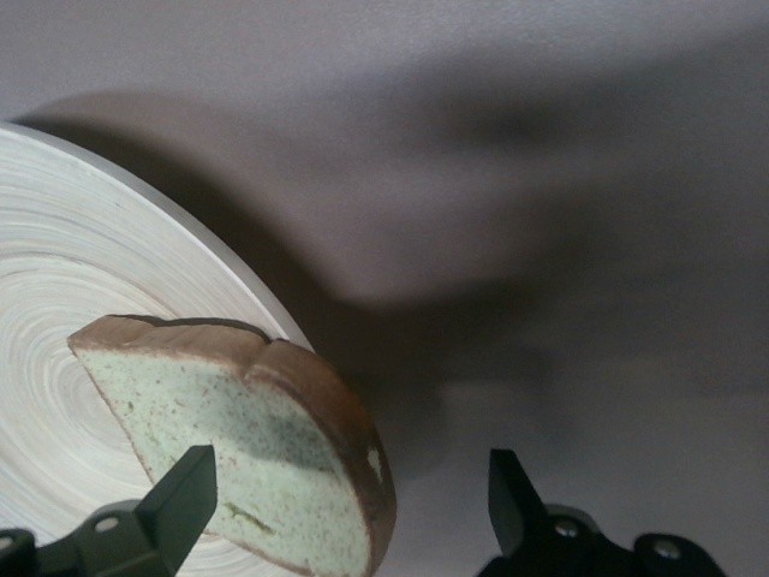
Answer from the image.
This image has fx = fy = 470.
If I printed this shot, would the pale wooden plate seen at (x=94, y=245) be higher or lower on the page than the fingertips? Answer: The pale wooden plate seen at (x=94, y=245) is higher in the shot.
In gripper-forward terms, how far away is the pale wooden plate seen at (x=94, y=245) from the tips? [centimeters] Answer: That'd be 3.7 centimeters.
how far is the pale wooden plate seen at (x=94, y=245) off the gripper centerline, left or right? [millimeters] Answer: 110 millimeters left, roughly.
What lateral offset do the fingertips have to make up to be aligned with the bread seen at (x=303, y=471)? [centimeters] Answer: I'd say 1.9 centimeters left.
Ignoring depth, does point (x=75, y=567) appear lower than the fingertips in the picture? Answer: Yes.
